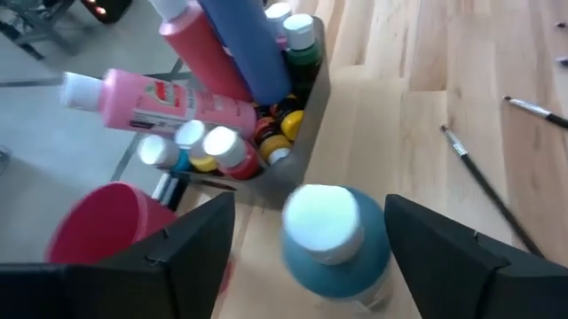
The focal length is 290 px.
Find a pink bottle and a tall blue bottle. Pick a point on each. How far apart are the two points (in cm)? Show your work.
Pink bottle: pixel (145, 105), depth ≈ 23.1 cm
Tall blue bottle: pixel (237, 16), depth ≈ 23.4 cm
Difference across the image ≈ 10.4 cm
Depth difference = 23.4 − 23.1 = 0.3 cm
Total distance = √(difference across the image² + depth difference²) = √(10.4² + 0.3²) = 10.4 cm
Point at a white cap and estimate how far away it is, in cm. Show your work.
Location: (298, 23)
Edge pixels: (286, 33), (313, 30)
Apparent size = √((313 − 286)² + (33 − 30)²) = 27 px
Real size ≈ 2.5 cm
Depth = focal length × real size ÷ apparent size = 290 × 2.5 ÷ 27 = 26.9 cm
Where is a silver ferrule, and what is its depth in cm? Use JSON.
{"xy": [529, 106], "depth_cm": 25.9}
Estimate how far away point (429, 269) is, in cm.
7.9
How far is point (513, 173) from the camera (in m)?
0.238
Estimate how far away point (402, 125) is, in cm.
29.5
